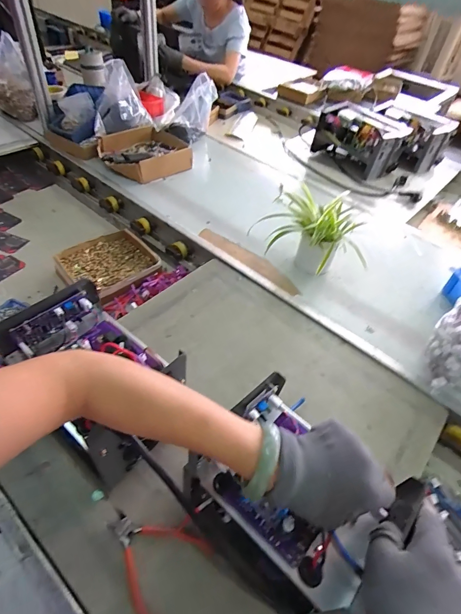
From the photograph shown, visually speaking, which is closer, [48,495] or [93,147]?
[48,495]

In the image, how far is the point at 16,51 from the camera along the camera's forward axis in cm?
131.2

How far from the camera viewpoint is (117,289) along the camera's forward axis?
862 millimetres

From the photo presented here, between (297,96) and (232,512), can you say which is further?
(297,96)

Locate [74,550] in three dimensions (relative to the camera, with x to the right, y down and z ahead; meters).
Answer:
(-0.200, 0.313, 0.457)

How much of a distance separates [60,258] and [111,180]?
1.230ft

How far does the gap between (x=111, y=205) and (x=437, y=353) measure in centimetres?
93.9

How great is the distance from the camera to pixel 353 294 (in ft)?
2.79

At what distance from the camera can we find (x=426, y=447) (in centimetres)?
61.1

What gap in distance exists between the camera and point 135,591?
438 mm

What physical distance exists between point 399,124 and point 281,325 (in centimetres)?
103.3

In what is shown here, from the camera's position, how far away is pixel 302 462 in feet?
1.08

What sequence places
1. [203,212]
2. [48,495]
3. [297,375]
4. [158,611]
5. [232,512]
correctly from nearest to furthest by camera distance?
[232,512]
[158,611]
[48,495]
[297,375]
[203,212]

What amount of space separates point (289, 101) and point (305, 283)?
54.75 inches

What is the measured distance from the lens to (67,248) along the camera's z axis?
3.079 feet

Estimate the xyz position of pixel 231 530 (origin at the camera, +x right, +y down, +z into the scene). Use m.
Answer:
(0.001, 0.281, 0.447)

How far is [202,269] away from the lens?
0.86 metres

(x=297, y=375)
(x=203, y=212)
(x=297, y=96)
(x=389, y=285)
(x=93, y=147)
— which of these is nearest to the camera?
(x=297, y=375)

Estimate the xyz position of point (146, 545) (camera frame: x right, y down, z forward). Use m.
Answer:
(-0.109, 0.312, 0.466)

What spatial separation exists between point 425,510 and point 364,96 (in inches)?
84.19

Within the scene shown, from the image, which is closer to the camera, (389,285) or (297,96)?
(389,285)

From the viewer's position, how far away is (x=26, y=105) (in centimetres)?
132.9

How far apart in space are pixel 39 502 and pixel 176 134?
127.6 cm
